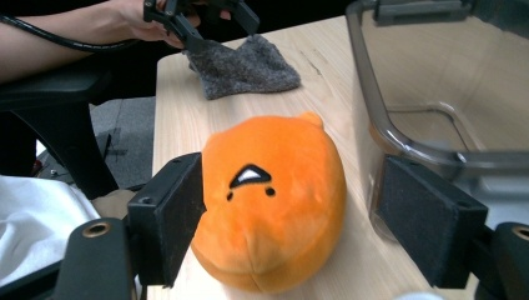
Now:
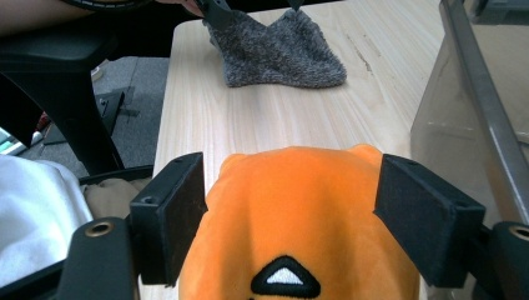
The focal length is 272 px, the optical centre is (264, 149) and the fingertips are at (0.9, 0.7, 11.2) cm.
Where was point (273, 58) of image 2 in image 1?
[241, 72]
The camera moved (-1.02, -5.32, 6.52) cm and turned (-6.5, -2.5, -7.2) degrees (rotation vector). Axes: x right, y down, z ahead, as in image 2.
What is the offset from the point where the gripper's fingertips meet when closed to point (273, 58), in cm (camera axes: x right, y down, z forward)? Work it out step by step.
Match in image 1: (241, 72)
Lens distortion: small
With the camera's turn undone = (241, 72) rotated by (6.5, 2.5, 7.2) degrees = (264, 36)
Disparity in y = 36 − 58 = -22 px
Pixels from centre = 36 − 149 = -113 px
Depth = (focal length × move down − pixels from centre × move ahead) ÷ disparity = (272 × (-5.32) − (-113) × 6.52) ÷ (-22) = (-1447.04 − (-736.76)) ÷ (-22) = -710.28 ÷ (-22) = 32.3 cm
Right of the camera ≈ 1.1 cm
Down from the camera ≈ -11.0 cm
Offset = (right, down, depth) − fingertips = (1.1, -11.0, 32.3) − (0.9, 0.7, 11.2) = (0.2, -11.7, 21.1) cm
Between the fingers? no
